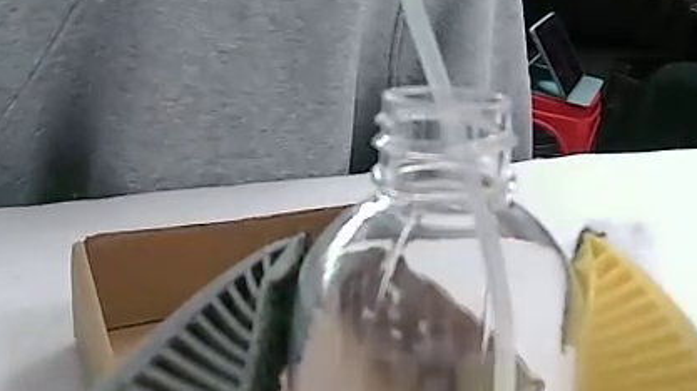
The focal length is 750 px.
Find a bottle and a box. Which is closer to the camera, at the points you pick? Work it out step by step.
Bottle: pixel (391, 363), depth ≈ 10.2 cm
Box: pixel (132, 276), depth ≈ 39.7 cm
Comparison: 10.2 < 39.7
Answer: bottle
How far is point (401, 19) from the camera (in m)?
0.591
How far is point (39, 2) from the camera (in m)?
0.469
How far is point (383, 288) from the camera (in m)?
0.104
